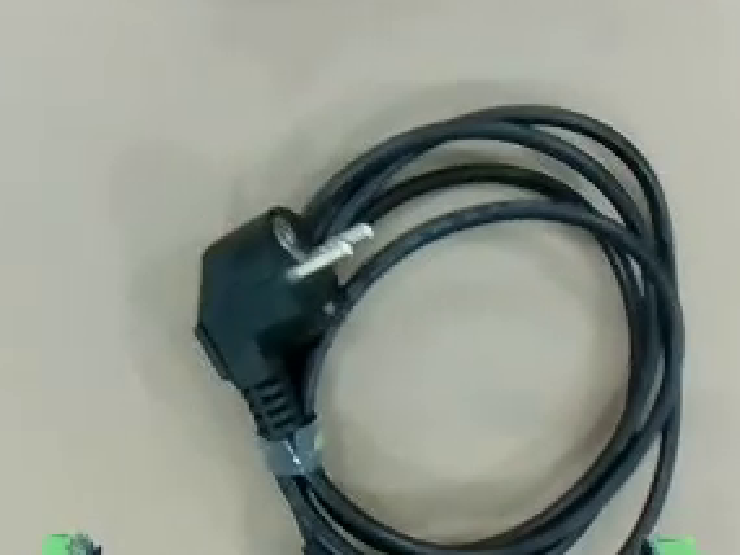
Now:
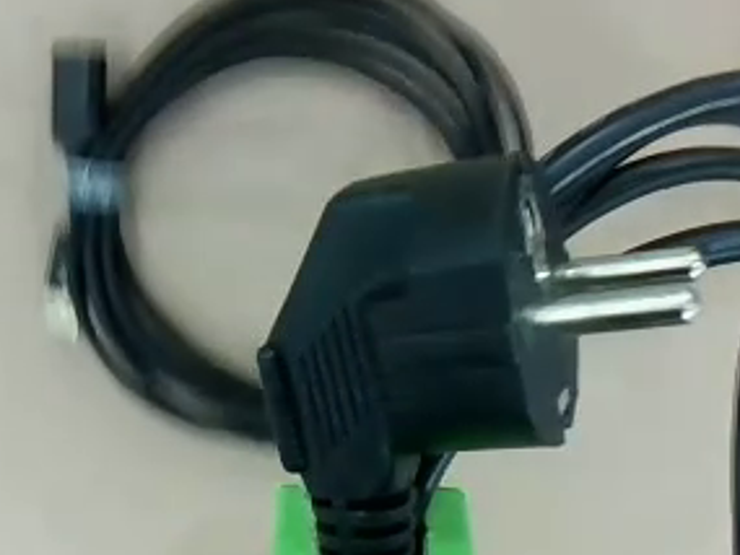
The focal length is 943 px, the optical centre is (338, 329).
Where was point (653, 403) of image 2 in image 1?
out of view
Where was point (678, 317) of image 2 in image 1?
moved
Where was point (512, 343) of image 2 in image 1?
moved
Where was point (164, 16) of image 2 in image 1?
out of view
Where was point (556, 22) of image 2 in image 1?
out of view
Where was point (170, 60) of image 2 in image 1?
out of view
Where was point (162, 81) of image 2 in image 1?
out of view
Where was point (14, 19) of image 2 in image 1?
out of view
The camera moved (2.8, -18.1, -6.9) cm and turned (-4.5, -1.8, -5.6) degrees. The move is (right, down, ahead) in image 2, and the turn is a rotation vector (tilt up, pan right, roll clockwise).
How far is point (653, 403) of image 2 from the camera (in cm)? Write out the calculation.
Match in image 1: out of view, so can't triangulate
Depth by eye ≈ 34.7 cm
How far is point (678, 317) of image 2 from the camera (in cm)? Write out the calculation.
Match in image 1: it moved, so can't triangulate
Depth by eye ≈ 11.6 cm
